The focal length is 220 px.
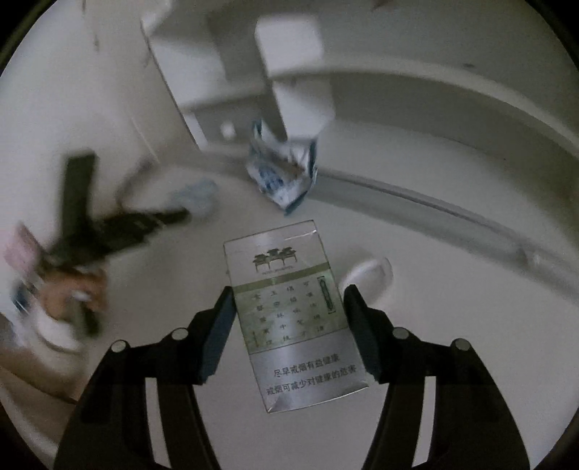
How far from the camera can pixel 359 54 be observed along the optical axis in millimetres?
235

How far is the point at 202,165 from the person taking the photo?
1.234 ft

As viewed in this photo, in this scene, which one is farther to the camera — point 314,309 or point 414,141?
point 414,141

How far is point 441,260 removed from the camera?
0.536 feet

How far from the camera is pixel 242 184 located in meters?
0.297

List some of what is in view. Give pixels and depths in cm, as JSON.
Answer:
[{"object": "glossy silver cardboard cigarette pack", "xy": [290, 315], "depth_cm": 11.0}]

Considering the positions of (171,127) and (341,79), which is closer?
(341,79)

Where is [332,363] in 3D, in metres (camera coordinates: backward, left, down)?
(-0.103, -0.023, 0.065)

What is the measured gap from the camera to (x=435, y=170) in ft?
0.738

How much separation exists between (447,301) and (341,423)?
12.4 centimetres

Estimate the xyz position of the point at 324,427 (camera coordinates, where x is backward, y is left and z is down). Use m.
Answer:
(-0.114, -0.025, 0.132)

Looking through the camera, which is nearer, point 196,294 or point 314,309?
point 314,309

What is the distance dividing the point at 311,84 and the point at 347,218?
0.243 metres

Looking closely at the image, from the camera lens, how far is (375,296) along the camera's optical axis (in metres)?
0.163

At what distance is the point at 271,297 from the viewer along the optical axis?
0.373 ft

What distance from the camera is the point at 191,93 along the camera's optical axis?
0.368m

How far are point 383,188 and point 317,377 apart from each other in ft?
0.665

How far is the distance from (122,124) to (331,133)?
1.274 m
